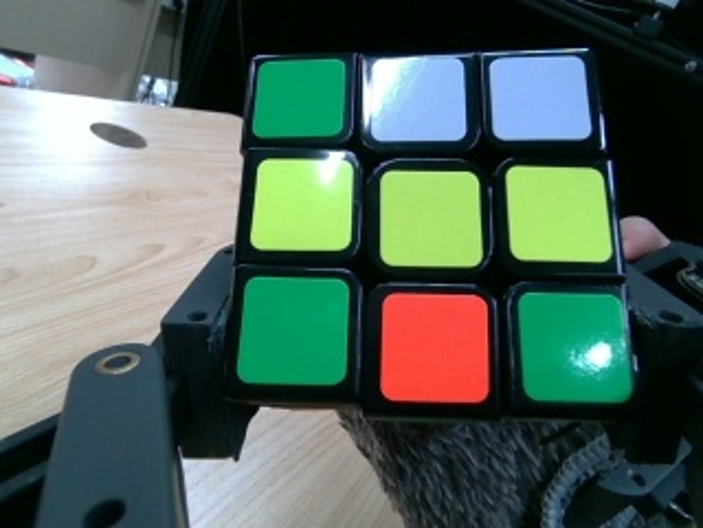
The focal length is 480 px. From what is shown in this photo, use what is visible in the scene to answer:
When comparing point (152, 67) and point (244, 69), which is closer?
point (244, 69)

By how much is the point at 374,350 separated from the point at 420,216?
0.02 metres

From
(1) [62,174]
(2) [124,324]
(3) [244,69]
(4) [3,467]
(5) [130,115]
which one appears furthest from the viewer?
(3) [244,69]

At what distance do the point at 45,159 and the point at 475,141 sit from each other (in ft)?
1.21

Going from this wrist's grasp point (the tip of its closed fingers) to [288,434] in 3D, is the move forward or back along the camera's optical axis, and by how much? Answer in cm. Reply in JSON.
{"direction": "forward", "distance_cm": 12.4}

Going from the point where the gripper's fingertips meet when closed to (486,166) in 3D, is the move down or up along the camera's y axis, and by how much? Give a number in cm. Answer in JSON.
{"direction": "up", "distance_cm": 1.8}

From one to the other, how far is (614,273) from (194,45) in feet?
5.37

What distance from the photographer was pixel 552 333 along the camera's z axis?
0.07 metres

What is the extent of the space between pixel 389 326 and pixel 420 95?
1.52 inches

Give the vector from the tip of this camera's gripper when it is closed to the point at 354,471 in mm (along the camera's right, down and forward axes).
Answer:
(-10, 100, 123)

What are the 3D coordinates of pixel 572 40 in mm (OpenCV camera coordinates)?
(481, -485, 1021)

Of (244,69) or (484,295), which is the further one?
(244,69)

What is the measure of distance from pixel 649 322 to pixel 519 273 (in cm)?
1.9

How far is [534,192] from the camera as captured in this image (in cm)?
7.4

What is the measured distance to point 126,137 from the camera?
17.48 inches

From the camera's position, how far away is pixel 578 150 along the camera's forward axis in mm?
74

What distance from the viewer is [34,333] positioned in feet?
0.72

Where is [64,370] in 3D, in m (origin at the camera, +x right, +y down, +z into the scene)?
(-0.125, 0.047, 0.209)

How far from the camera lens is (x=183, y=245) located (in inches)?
13.26

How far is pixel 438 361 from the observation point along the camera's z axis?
2.68 inches

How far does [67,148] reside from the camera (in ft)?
1.24

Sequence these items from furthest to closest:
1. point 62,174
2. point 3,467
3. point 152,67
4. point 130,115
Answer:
point 152,67 > point 130,115 > point 62,174 > point 3,467

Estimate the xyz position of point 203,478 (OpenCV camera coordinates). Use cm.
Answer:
(-6.1, 8.8, 19.6)

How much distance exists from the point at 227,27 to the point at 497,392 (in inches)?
61.58

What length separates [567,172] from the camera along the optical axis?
7.4cm

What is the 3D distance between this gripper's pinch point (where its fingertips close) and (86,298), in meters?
0.21

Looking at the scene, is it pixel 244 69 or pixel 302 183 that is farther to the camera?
pixel 244 69
